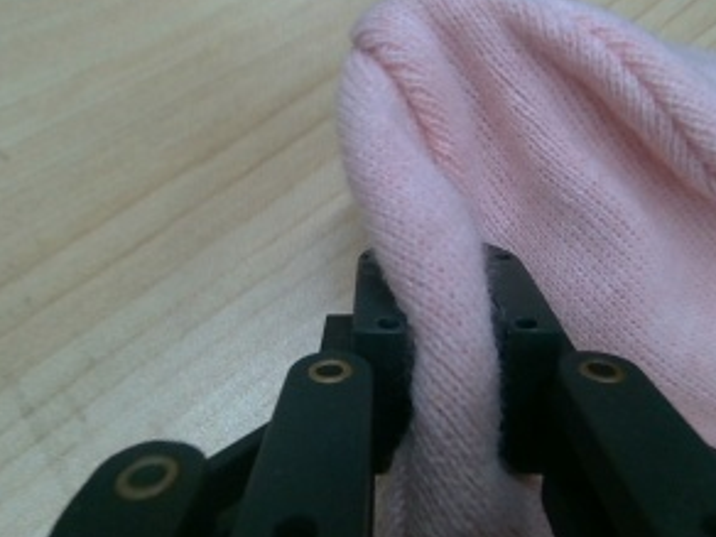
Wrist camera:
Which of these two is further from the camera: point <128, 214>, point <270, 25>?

point <270, 25>

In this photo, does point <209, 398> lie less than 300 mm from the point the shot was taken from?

yep

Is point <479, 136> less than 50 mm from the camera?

nope

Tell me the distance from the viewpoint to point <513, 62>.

100 mm

